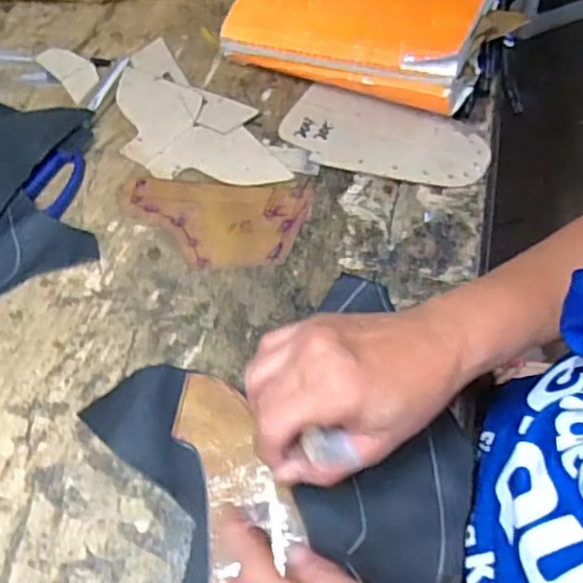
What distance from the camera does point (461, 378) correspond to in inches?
12.34

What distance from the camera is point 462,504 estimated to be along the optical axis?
13.31 inches

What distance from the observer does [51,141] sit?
1.595 feet

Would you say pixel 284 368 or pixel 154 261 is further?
pixel 154 261

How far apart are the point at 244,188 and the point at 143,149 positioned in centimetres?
9.6

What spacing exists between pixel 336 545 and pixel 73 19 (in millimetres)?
529

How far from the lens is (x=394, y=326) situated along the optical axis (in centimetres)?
31.7

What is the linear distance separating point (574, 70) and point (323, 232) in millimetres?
1494

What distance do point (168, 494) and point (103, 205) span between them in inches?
9.00

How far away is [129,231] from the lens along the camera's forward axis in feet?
1.505

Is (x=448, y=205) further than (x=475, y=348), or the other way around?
(x=448, y=205)

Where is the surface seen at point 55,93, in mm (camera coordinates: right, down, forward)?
(-204, -171, 542)

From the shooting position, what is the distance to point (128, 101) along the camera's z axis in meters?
0.526

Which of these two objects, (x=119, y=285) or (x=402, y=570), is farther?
(x=119, y=285)

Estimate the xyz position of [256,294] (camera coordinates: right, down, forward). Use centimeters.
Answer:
(-2.3, 0.2, 42.1)

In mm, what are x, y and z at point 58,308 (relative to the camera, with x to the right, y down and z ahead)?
(-159, 11, 427)

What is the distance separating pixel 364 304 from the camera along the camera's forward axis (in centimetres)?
40.4

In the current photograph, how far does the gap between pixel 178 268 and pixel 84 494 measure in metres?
0.160

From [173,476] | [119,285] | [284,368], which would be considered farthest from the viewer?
[119,285]

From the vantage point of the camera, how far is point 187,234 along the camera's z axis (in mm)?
452

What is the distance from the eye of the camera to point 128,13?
0.598 metres

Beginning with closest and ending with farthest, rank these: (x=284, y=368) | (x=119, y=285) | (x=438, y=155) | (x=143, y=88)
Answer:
(x=284, y=368)
(x=119, y=285)
(x=438, y=155)
(x=143, y=88)

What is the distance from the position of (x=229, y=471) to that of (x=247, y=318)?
4.01 inches
